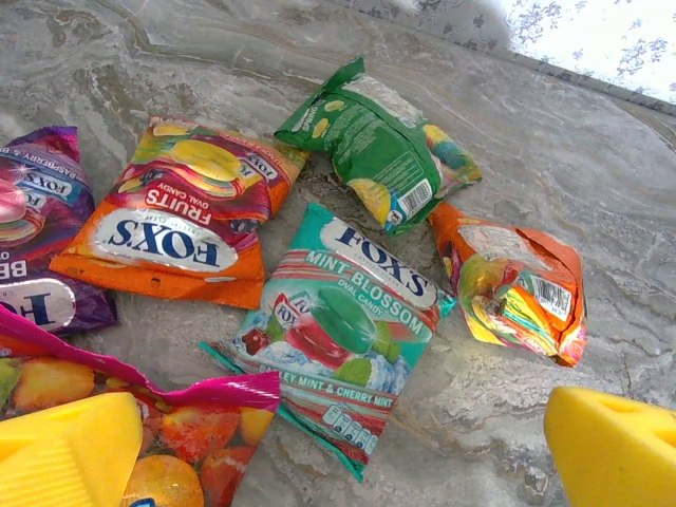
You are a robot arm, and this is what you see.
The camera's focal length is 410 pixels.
Q: Wiping the photo from its right edge toward its left edge, which gets reached sooner, the orange packet @ (191, 211) or the teal packet @ (338, 329)? Answer in JSON.
A: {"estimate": "the teal packet"}
Q: If the camera image is displayed rotated a half-turn, which side, left or right, would the teal packet @ (338, 329) be on relative to the orange packet @ (191, 211)? Answer in JSON.
A: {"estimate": "left"}
